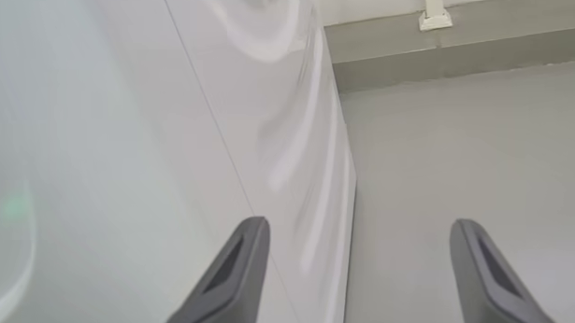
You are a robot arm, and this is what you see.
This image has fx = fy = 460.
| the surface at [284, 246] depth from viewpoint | 36.4 centimeters |
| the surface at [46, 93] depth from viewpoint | 22.0 centimeters |
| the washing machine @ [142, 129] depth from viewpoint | 22.2 centimeters |
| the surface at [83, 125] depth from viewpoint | 22.7 centimeters |
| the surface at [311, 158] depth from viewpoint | 49.4 centimeters |
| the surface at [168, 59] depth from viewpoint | 23.7 centimeters |
